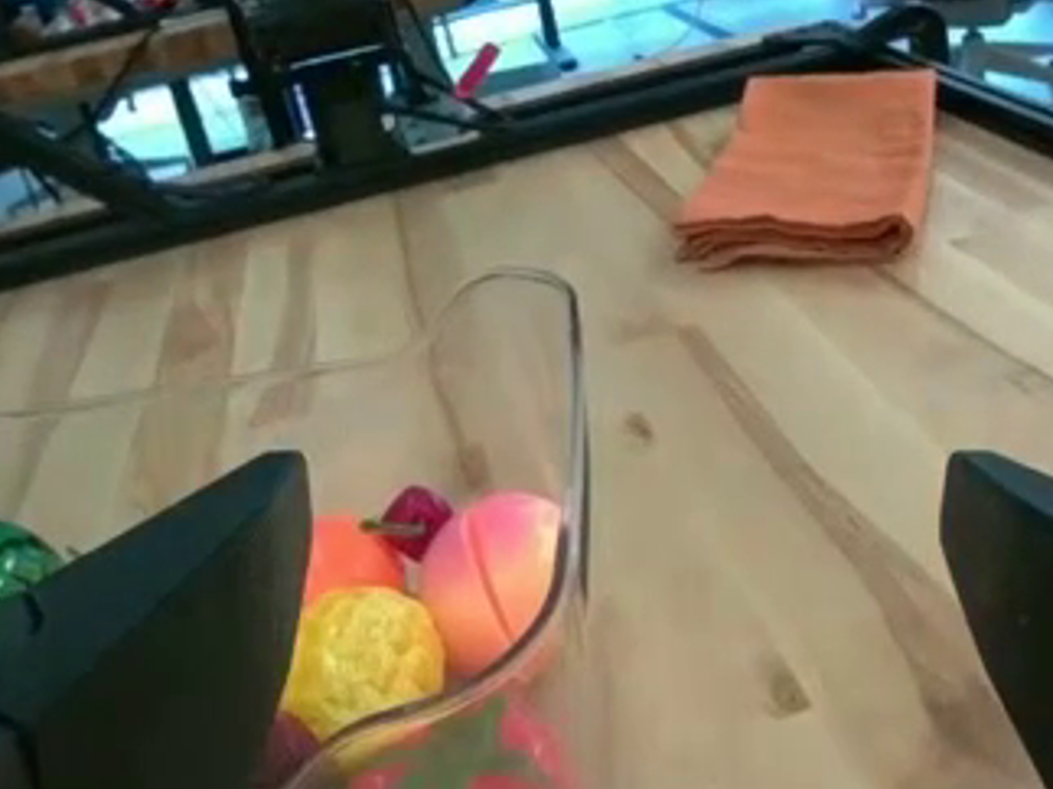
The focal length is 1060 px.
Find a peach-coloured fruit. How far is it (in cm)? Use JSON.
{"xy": [484, 581], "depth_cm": 29.0}
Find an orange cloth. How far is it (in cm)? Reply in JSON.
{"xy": [810, 193], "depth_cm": 56.3}
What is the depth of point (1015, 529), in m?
0.095
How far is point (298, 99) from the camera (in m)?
0.745
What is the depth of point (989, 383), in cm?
40.2
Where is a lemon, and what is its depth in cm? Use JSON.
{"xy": [370, 650], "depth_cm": 26.8}
